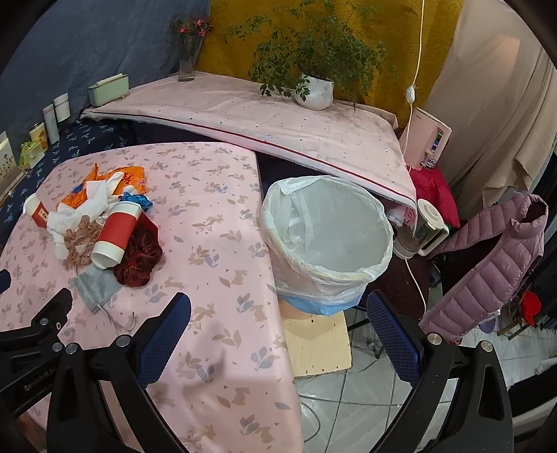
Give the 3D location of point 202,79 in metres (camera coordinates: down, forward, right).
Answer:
(-0.843, 0.973, -0.429)

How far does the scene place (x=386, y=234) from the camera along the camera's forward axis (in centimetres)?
37.8

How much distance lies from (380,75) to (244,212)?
0.908 meters

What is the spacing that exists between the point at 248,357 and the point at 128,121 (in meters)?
0.947

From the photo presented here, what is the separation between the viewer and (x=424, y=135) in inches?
25.53

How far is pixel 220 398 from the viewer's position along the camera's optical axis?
0.176m

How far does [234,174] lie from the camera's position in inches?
17.21

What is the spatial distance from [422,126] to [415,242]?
1.476 feet

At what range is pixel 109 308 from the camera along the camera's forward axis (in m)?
0.209

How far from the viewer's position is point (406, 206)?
19.13 inches

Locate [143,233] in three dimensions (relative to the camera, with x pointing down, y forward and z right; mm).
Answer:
(9, 264, -191)

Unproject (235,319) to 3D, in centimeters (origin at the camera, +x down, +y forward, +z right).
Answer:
(11.3, 24.5, -5.3)

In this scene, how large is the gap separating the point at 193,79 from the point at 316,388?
171.9cm

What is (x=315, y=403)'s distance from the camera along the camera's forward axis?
715mm

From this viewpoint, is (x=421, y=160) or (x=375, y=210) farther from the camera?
(x=421, y=160)

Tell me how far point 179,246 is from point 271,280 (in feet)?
0.478

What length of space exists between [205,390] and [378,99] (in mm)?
1167

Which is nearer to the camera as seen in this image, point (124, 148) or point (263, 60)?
point (124, 148)

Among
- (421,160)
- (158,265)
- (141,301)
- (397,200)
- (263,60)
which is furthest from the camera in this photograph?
(421,160)

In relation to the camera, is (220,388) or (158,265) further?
(158,265)

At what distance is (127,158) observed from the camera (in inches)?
16.80

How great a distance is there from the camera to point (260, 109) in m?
0.664

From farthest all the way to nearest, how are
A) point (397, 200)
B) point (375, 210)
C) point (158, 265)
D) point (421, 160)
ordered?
point (421, 160) → point (397, 200) → point (375, 210) → point (158, 265)
